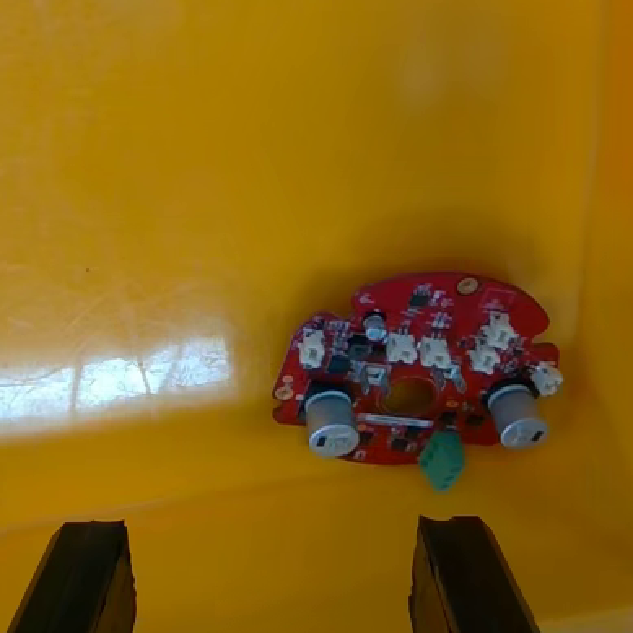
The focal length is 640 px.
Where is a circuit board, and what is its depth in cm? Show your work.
Pixel: (405, 360)
Endpoints: (277, 399), (534, 340)
Apparent size = sqrt((534 - 277)^2 + (399 - 340)^2) = 264 px
Actual size: about 8.5 cm
Depth = focal length * actual size / apparent size = 640 * 8.5 / 264 = 20.6 cm
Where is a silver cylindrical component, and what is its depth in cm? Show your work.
Pixel: (329, 422)
Endpoints: (325, 391), (336, 456)
Apparent size = sqrt((336 - 325)^2 + (456 - 391)^2) = 66 px
Actual size: about 2.1 cm
Depth = focal length * actual size / apparent size = 640 * 2.1 / 66 = 20.4 cm
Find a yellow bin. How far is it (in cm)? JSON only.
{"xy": [153, 67], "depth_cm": 16.8}
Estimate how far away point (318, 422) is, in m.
0.199
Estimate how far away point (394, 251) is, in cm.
19.9
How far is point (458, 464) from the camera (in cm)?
21.8
